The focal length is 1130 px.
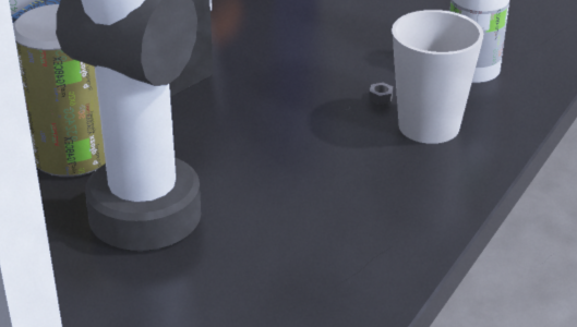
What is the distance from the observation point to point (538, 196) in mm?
2204

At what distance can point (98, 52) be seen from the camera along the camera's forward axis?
737 millimetres

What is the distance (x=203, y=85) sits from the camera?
100.7cm

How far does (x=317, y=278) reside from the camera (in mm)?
795

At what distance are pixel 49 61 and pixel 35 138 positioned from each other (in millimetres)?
77

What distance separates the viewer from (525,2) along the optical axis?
1.139 metres

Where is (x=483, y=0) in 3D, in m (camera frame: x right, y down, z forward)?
(0.167, -0.139, 0.966)

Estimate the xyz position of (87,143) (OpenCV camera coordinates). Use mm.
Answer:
(-156, -16, 876)

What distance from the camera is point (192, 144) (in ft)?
3.055

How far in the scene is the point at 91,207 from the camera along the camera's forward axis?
2.673ft

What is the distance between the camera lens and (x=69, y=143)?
0.870 meters

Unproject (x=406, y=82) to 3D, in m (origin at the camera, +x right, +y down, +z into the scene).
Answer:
(0.094, -0.065, 0.905)

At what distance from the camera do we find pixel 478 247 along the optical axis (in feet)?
2.782
